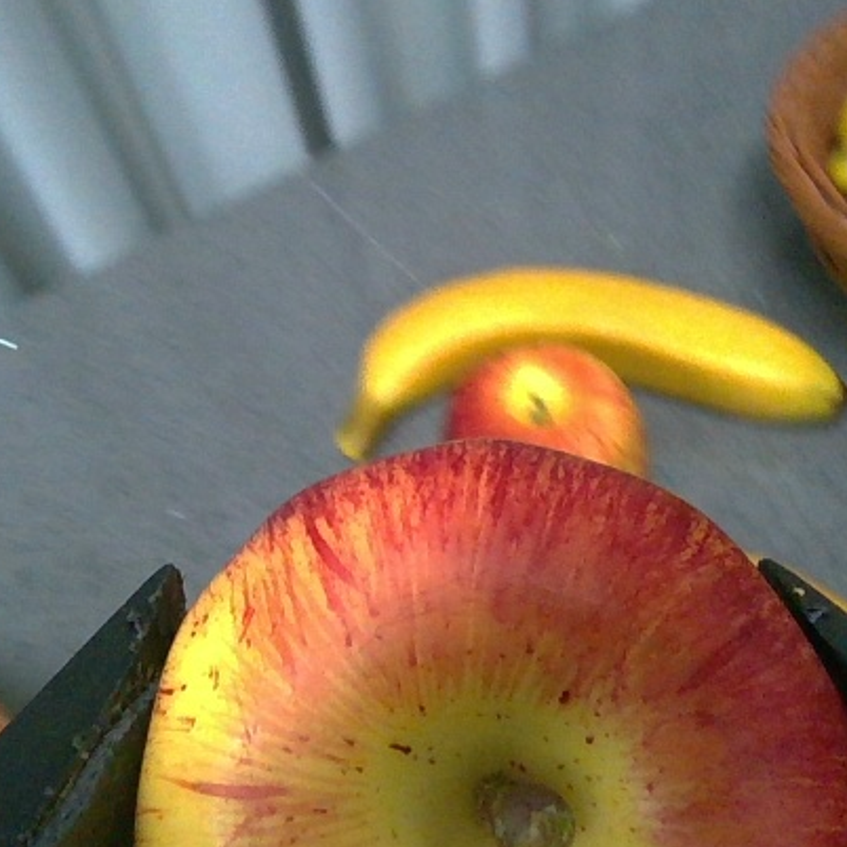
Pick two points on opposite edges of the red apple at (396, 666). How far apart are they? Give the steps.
Actual span ≈ 5.8 cm
Endpoints: (167, 666), (822, 666)
Apparent span = 822 - 167 = 655 px
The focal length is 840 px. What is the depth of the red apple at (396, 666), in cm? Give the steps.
Distance = focal length × actual span / apparent span = 840 × 5.8 / 655 = 7.4 cm
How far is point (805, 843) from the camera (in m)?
0.066
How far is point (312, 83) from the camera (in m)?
0.516
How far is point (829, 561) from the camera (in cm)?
28.8
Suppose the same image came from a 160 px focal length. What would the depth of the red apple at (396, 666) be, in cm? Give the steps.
Distance = focal length × actual span / apparent span = 160 × 5.8 / 655 = 1.4 cm
